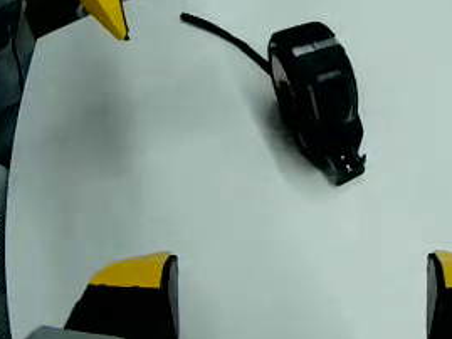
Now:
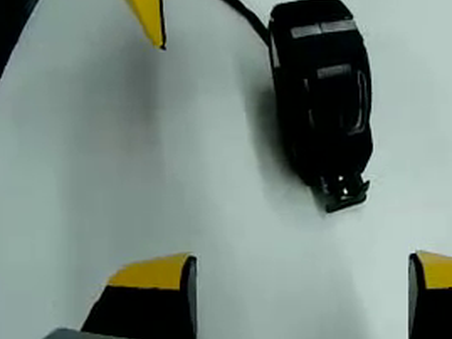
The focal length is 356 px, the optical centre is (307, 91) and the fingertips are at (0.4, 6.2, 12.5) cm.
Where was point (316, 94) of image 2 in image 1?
[318, 95]
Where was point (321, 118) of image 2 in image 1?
[324, 113]
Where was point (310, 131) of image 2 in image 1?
[316, 124]
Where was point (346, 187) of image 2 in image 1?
[348, 164]
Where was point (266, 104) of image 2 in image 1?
[270, 113]
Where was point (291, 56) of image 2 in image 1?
[294, 70]
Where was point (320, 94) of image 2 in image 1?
[321, 95]
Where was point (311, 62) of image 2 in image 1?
[312, 72]
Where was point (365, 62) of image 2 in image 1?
[349, 68]
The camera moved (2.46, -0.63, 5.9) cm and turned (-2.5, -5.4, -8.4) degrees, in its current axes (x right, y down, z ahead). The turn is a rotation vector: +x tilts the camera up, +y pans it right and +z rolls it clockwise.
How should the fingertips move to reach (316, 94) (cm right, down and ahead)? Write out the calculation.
Match in image 1: (318, 95)
Lens distortion: small
Without the rotation = (318, 95) rotated by (2.5, 5.4, 8.4) degrees = (352, 84)
Shift in x = 352 - 316 = 36 px
Pixels from centre = 352 - 307 = 45 px
Depth = (focal length × move right - pixels from centre × move ahead) / shift = (356 × 2.46 - 45 × 5.9) / 36 = (875.76 - 265.5) / 36 = 610.26 / 36 = 17.0 cm
Right of the camera = (x - centre x) × depth / focal length = (316 - 307) × 17.0 / 356 = 0.4 cm
Down from the camera = (y - centre y) × depth / focal length = (94 - 91) × 17.0 / 356 = 0.1 cm
Offset = (right, down, depth) - fingertips = (0.4, 0.1, 17.0) - (0.4, 6.2, 12.5) = (0.0, -6.1, 4.5) cm
Between the fingers? no
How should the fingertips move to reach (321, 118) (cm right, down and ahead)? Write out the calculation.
Match in image 1: (324, 113)
Lens distortion: small
Without the rotation = (324, 113) rotated by (2.5, 5.4, 8.4) degrees = (355, 102)
Shift in x = 355 - 321 = 34 px
Pixels from centre = 355 - 307 = 48 px
Depth = (focal length × move right - pixels from centre × move ahead) / shift = (356 × 2.46 - 48 × 5.9) / 34 = (875.76 - 283.2) / 34 = 592.56 / 34 = 17.4 cm
Right of the camera = (x - centre x) × depth / focal length = (321 - 307) × 17.4 / 356 = 0.7 cm
Down from the camera = (y - centre y) × depth / focal length = (118 - 91) × 17.4 / 356 = 1.3 cm
Offset = (right, down, depth) - fingertips = (0.7, 1.3, 17.4) - (0.4, 6.2, 12.5) = (0.3, -4.9, 4.9) cm
Between the fingers? no
